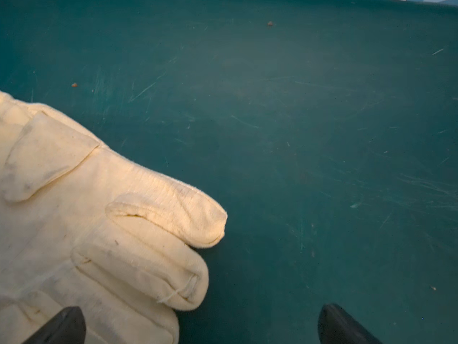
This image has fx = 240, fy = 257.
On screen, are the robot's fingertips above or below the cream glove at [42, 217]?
In the camera image, the robot's fingertips are below the cream glove at [42, 217].

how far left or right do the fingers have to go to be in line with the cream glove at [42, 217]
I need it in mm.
Just about 111 mm to the left.

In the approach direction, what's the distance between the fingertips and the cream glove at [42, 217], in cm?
7.3 cm from the fingertips.

